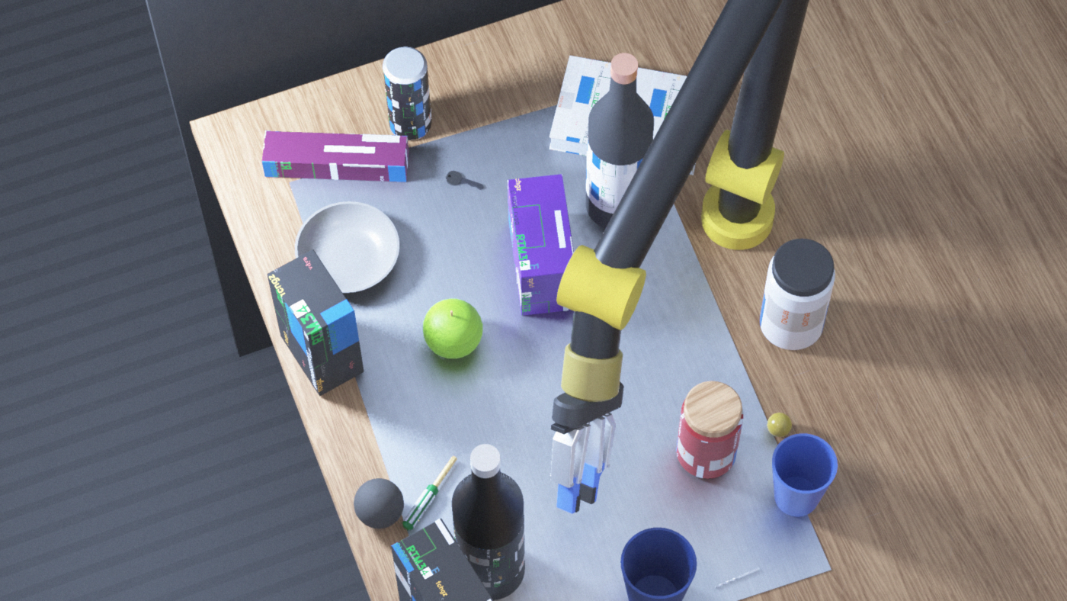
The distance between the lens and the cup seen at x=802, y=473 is 2.60m.
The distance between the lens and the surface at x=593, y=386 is 2.37m.
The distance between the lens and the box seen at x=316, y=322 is 2.53m.
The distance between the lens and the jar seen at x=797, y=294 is 2.57m.
